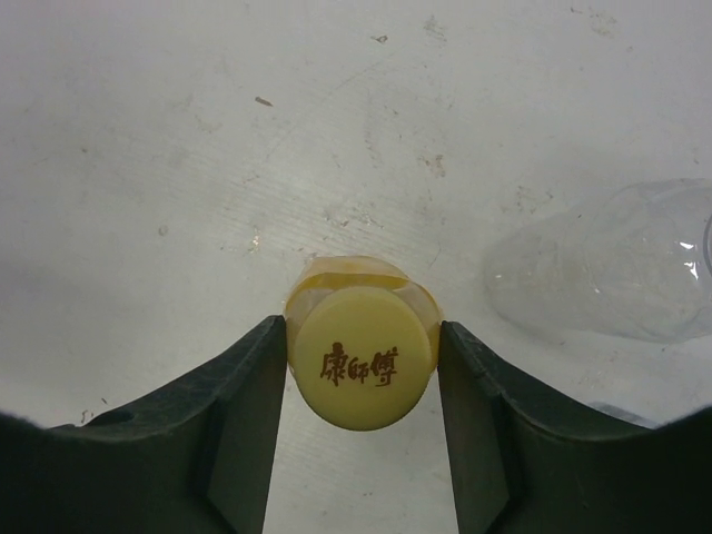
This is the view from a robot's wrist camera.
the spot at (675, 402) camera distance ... 0.32 m
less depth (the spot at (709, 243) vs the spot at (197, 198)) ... The spot at (709, 243)
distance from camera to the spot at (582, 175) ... 0.33 m
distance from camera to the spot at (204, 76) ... 0.33 m
